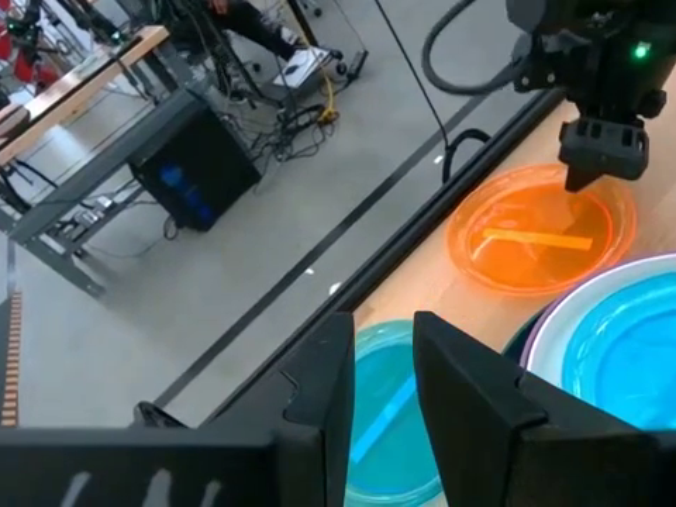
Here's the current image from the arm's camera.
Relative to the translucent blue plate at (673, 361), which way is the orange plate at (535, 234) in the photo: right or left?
left

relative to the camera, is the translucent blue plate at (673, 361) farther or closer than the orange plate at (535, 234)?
closer

